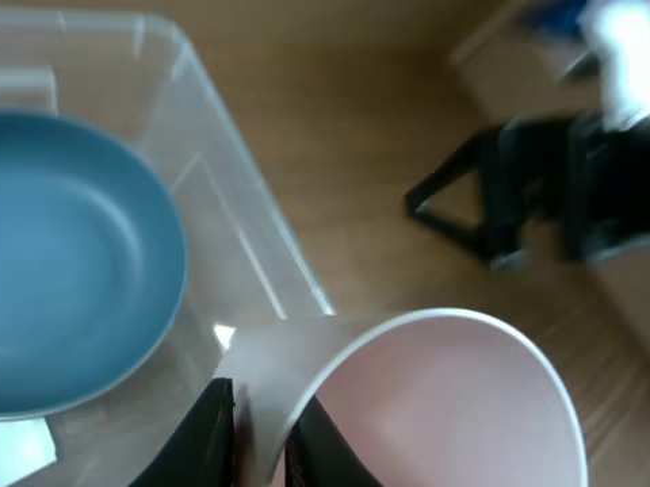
fingertips to the light blue bowl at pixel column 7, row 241:
10.9 inches.
